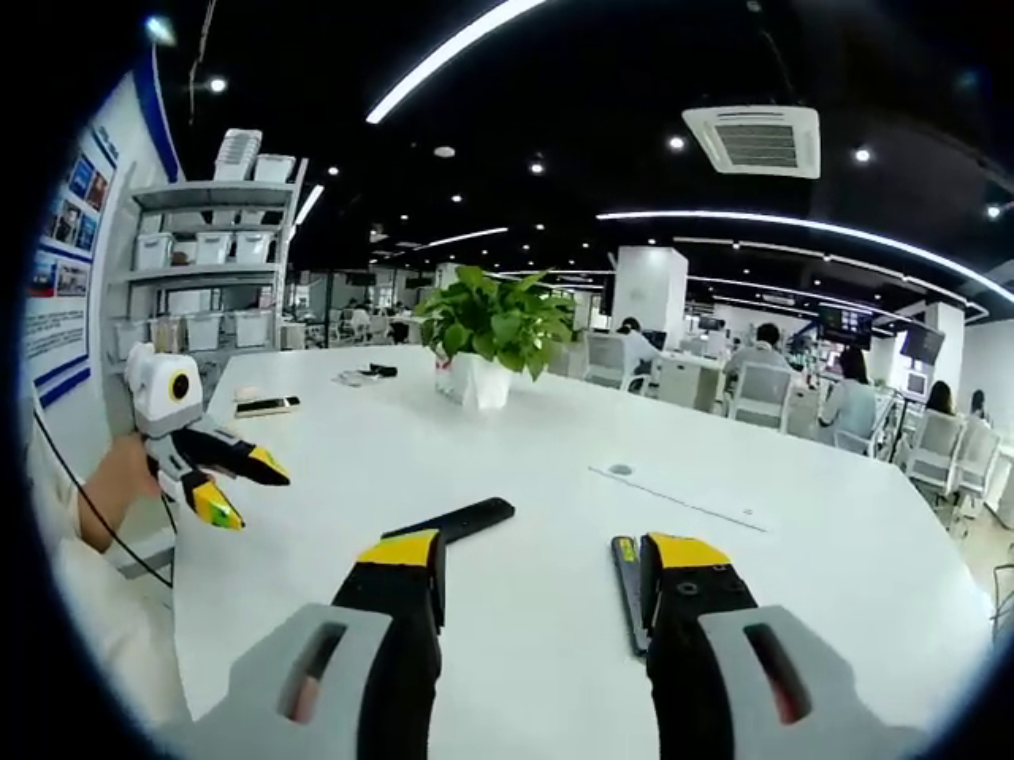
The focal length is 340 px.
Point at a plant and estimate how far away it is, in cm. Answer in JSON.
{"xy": [509, 320], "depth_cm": 65.1}
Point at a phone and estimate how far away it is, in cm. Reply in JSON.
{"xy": [262, 407], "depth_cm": 54.1}
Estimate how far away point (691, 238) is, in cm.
483.8
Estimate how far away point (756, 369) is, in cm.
210.8
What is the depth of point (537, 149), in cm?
292.7
